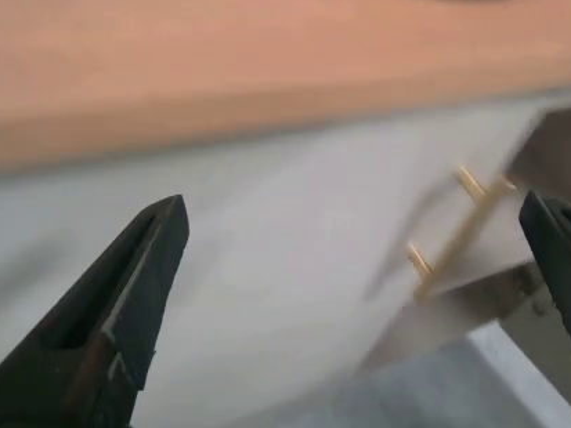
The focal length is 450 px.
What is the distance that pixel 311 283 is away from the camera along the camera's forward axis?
34.2 cm

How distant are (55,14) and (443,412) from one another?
898mm

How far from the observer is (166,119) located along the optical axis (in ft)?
0.520

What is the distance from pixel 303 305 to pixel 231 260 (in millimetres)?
121

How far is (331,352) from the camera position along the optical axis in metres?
0.514

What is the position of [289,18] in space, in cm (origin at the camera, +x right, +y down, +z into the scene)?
(0.2, -8.9, 20.7)

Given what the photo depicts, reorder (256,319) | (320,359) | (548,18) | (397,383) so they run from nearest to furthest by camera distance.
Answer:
(548,18), (256,319), (320,359), (397,383)

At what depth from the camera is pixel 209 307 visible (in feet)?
1.006

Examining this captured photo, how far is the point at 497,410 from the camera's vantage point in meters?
0.859

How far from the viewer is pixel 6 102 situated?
0.145 m

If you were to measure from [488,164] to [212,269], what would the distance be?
20.2 centimetres

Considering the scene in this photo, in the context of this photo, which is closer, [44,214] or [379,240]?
[44,214]

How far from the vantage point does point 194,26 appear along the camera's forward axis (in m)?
0.190

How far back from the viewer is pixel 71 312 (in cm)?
9.0

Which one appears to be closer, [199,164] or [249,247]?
[199,164]

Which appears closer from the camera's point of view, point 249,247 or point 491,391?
point 249,247

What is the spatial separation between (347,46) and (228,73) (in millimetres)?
60

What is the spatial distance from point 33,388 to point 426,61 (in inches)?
7.57

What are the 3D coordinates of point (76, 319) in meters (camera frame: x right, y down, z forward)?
(-0.040, 0.021, 0.090)

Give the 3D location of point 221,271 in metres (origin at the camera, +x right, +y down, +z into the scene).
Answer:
(-0.038, 0.035, 0.276)

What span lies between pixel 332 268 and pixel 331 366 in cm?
27.0

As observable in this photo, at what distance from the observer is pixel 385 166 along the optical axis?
0.833 ft

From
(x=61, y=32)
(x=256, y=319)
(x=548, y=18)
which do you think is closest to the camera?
(x=61, y=32)
